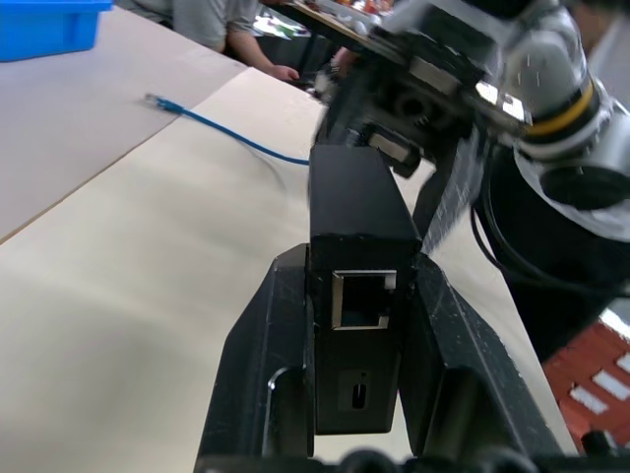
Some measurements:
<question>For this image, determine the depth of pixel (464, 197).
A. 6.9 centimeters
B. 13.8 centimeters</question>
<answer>B</answer>
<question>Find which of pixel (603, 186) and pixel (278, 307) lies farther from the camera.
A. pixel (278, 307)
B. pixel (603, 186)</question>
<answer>B</answer>
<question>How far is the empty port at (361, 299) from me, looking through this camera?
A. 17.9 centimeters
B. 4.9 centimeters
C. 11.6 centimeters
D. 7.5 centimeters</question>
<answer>D</answer>
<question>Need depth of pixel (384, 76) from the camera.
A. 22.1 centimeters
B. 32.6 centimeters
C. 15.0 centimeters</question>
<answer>C</answer>
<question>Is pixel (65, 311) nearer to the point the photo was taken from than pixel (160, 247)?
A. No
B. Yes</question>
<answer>B</answer>
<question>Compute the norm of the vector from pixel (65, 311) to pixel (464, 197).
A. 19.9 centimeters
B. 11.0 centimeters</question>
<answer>A</answer>
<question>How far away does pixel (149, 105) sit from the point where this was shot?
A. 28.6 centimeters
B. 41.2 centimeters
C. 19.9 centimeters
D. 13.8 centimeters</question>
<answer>B</answer>
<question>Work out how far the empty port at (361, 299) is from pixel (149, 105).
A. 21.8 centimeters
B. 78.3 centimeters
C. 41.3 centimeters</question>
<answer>C</answer>
